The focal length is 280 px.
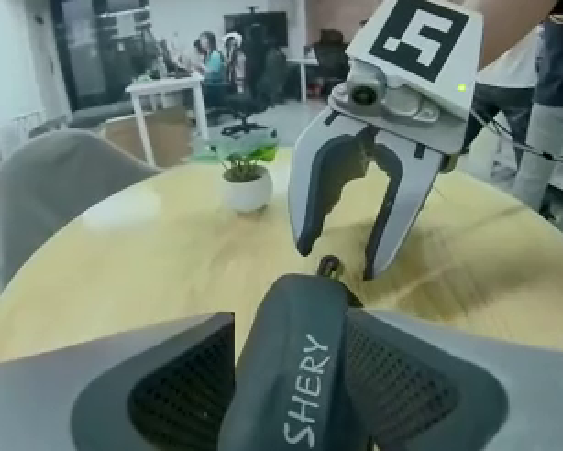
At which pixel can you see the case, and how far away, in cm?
[298,417], 10.0 cm

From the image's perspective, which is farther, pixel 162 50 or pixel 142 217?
pixel 162 50

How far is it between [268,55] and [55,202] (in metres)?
2.418

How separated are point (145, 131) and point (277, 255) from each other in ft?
7.499

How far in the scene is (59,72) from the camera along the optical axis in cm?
376.9

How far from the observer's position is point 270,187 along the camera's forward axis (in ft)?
1.024

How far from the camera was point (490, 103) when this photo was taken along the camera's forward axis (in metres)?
1.269

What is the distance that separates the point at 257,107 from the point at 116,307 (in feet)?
8.932

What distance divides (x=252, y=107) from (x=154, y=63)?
1.063 meters

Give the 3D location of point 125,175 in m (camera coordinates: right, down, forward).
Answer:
(-0.383, -0.113, 0.625)

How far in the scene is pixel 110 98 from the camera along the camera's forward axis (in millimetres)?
4385

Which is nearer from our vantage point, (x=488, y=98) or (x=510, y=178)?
(x=488, y=98)

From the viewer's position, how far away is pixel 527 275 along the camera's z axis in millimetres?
195

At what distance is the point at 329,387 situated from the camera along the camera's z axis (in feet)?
0.388

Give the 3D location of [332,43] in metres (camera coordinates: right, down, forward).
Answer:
(0.600, -2.117, 2.761)

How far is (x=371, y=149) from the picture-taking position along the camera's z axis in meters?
0.209

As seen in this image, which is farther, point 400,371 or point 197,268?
point 197,268

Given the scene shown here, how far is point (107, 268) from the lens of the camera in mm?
261
